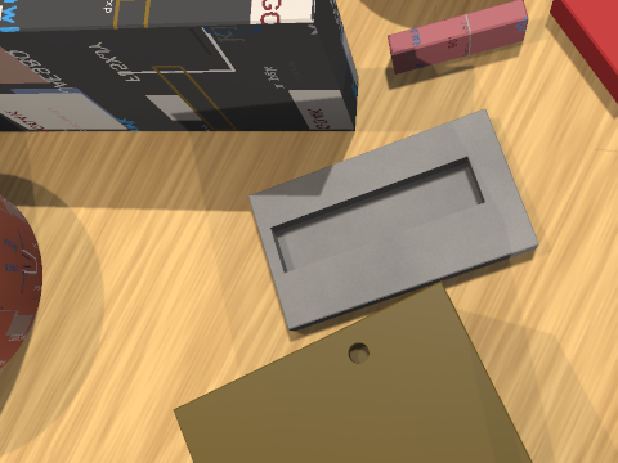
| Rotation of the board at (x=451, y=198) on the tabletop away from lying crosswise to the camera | 17° |
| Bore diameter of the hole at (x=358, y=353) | 0.007 m |
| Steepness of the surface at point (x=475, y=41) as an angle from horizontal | 90° |
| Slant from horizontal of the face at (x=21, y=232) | 80° |
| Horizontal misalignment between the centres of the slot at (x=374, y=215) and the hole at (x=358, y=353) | 0.061 m |
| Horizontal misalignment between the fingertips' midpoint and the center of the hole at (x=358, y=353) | 0.037 m |
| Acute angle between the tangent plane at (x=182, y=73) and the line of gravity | 0° |
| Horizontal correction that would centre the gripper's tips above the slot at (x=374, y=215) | 0.095 m |
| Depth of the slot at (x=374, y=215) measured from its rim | 0.009 m |
